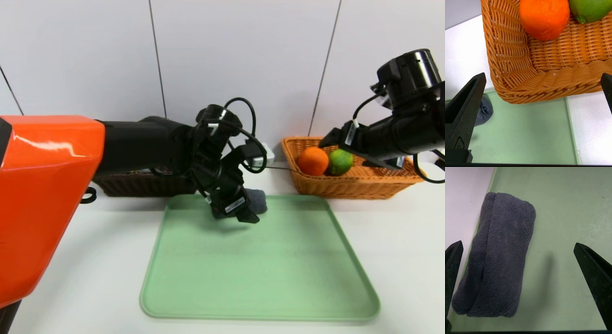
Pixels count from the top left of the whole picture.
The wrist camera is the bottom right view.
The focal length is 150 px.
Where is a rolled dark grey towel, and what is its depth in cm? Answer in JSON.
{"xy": [501, 255], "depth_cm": 12.7}
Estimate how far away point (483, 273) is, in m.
0.123
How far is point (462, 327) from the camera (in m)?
0.194
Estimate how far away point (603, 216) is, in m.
0.159
